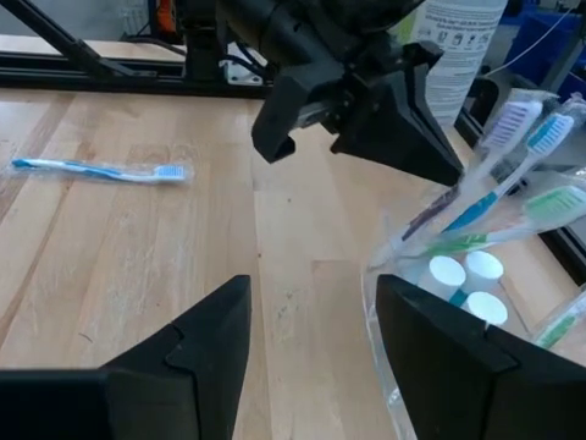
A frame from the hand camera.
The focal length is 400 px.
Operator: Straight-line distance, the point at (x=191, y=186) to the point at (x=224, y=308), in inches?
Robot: 13.9
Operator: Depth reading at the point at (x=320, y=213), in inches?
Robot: 16.2
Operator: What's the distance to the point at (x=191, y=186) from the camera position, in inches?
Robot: 16.4
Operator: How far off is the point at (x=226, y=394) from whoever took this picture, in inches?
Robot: 3.0
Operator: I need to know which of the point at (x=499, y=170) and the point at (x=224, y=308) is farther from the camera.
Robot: point at (x=499, y=170)
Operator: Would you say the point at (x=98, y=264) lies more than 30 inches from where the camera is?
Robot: no
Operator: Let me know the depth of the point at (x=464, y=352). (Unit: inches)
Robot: 2.6
